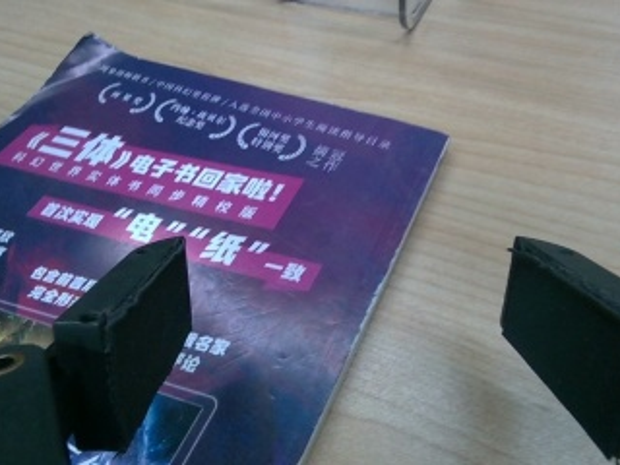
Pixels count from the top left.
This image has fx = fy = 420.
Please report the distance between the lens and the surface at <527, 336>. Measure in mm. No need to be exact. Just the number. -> 87
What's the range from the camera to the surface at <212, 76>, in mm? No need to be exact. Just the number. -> 192
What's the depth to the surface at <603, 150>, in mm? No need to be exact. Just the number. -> 153
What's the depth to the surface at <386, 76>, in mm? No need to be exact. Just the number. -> 191
